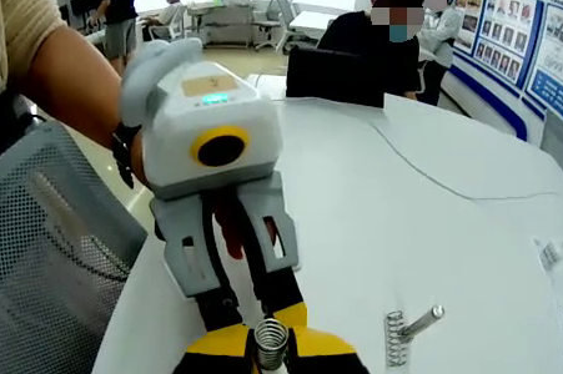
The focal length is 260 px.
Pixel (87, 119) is 0.129 meters above the table.
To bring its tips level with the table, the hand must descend 0.087 meters.
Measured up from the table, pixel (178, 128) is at 0.167 meters.
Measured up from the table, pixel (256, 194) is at 0.108 meters.
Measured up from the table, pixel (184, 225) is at 0.104 meters.
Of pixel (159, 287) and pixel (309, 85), pixel (309, 85) is higher.
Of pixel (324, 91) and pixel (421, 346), pixel (324, 91) is higher.
